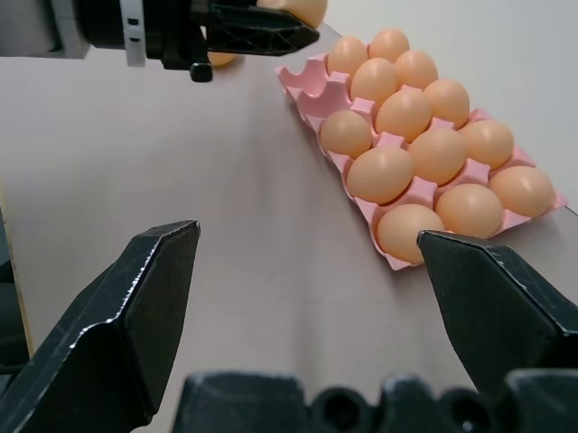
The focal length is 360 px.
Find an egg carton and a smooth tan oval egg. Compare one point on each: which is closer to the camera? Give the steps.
Egg carton: at (320, 94), depth ≈ 32.2 cm
Smooth tan oval egg: at (438, 152), depth ≈ 24.7 cm
Comparison: 24.7 < 32.2
Closer: smooth tan oval egg
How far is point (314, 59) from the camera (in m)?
0.341
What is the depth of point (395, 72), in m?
0.305
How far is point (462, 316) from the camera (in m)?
0.081
